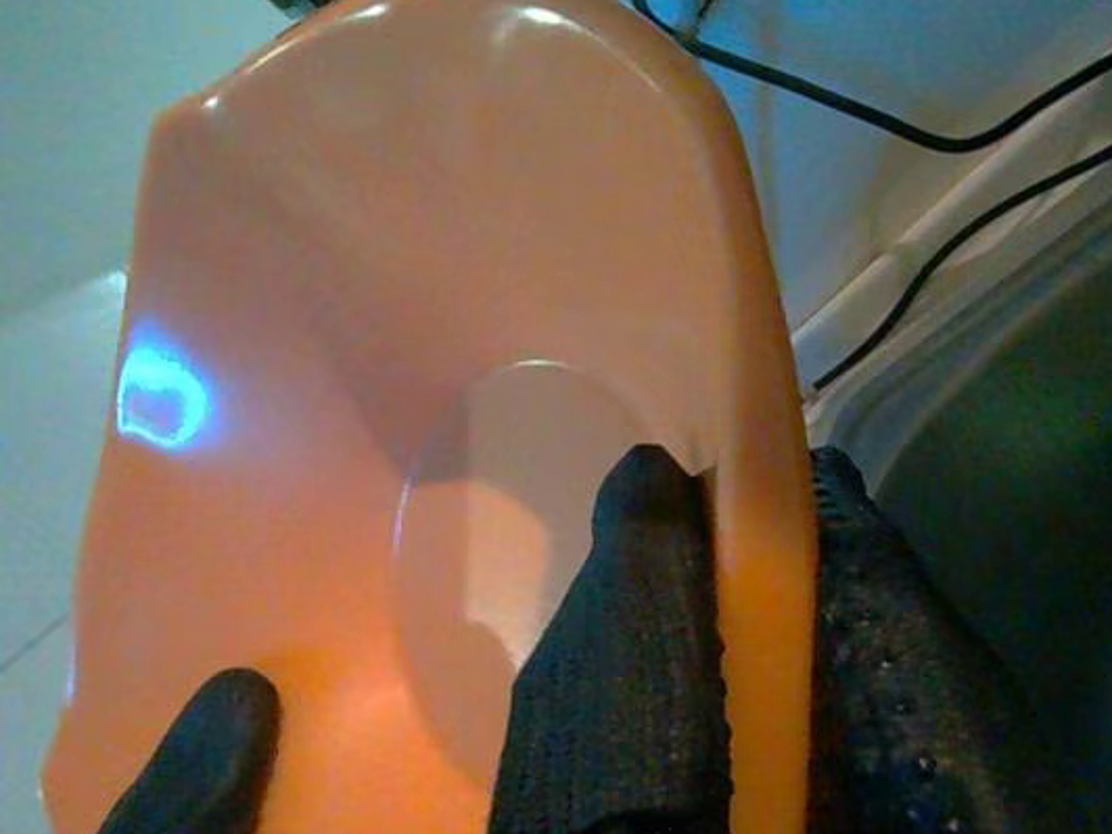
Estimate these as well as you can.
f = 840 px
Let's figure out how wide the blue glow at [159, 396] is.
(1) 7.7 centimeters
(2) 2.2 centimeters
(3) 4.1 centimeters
(2) 2.2 centimeters
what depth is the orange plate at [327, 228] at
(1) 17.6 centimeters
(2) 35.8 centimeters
(1) 17.6 centimeters
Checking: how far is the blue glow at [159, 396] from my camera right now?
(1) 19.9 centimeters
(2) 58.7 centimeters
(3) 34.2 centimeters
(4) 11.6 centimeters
(1) 19.9 centimeters
